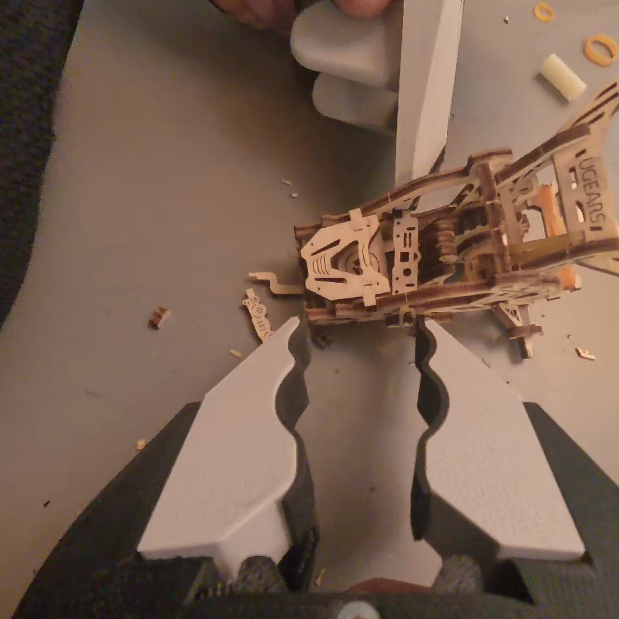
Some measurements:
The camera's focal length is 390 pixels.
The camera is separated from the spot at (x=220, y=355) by 15.6 centimeters.
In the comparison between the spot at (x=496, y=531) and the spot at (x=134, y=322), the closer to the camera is the spot at (x=496, y=531).
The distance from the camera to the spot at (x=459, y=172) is 12.9 centimeters.
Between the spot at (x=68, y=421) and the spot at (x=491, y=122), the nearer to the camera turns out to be the spot at (x=68, y=421).
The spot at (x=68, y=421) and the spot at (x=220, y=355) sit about 5.5 centimeters from each other.
